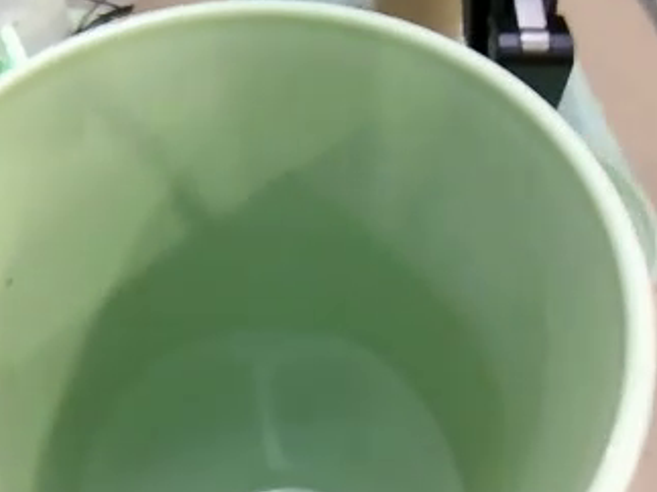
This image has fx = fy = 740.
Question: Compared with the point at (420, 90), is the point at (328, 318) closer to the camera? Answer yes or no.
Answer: no

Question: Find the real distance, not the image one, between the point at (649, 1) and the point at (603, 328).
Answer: 298.5 cm

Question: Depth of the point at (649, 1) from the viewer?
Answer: 261.6 cm

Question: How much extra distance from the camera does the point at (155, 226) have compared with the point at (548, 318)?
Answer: 2.7 cm

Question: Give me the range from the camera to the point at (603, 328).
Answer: 8.1 cm

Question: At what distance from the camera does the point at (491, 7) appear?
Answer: 25.5 cm

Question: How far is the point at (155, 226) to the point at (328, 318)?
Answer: 4.0 cm

